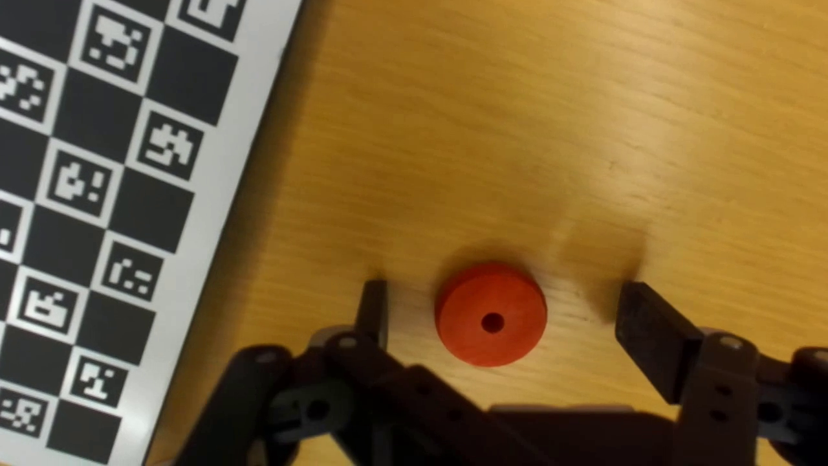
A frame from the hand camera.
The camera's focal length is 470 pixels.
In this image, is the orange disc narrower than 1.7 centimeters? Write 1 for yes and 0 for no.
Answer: 0
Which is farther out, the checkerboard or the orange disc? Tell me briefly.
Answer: I'd go with the orange disc.
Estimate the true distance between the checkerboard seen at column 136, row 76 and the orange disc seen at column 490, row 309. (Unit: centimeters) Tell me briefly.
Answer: It's about 12.4 centimeters.
